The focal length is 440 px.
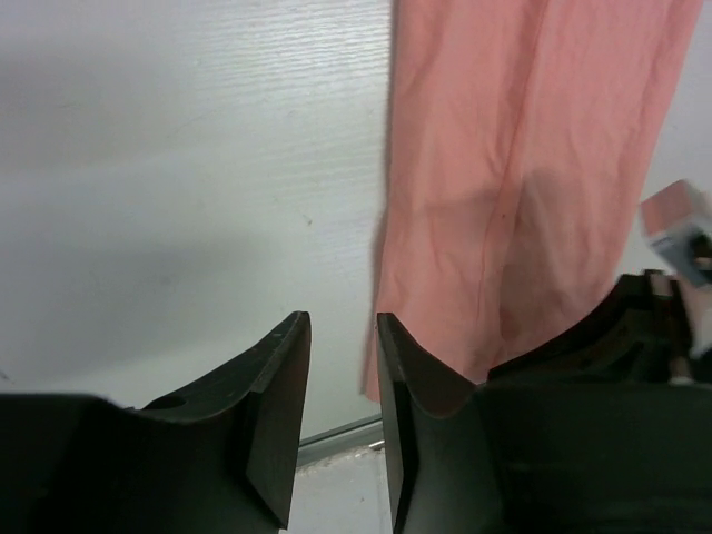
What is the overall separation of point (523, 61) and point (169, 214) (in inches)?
8.59

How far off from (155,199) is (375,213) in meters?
0.123

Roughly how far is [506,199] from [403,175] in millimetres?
78

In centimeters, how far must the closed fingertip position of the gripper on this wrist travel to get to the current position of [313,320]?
13.3

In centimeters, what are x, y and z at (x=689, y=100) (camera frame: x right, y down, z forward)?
(24.7, -12.9, 32.1)

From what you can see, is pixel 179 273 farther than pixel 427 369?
Yes

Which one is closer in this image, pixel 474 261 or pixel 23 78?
pixel 23 78

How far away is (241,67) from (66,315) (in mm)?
158

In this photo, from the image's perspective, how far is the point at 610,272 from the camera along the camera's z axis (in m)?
0.353

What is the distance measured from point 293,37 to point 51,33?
0.340ft

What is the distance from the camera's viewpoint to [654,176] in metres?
0.339

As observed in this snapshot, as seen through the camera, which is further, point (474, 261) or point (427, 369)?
point (474, 261)

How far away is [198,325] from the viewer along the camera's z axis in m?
0.254

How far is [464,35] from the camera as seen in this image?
23.5 centimetres

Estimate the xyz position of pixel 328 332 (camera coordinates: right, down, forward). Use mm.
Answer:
(-20, 39, 287)

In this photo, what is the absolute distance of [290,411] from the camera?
0.116 m

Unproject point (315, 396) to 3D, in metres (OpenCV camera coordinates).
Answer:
(-0.031, 0.087, 0.305)

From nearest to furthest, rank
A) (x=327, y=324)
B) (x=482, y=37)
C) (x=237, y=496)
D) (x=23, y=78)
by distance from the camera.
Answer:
(x=237, y=496)
(x=23, y=78)
(x=482, y=37)
(x=327, y=324)

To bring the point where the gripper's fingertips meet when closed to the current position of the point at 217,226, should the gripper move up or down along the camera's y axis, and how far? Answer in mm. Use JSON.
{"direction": "up", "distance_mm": 42}

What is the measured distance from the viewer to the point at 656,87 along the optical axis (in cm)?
30.0

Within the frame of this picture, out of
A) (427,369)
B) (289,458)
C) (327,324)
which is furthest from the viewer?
(327,324)

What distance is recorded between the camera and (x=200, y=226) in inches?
9.17

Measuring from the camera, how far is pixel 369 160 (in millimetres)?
252

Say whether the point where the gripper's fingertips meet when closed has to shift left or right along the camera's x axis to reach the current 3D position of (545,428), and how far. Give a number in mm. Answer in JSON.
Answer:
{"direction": "right", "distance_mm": 20}

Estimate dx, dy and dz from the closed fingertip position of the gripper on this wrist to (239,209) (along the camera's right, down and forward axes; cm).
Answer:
(-5.9, -5.1, 8.7)

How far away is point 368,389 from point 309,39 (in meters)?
0.226

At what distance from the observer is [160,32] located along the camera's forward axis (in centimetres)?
19.5
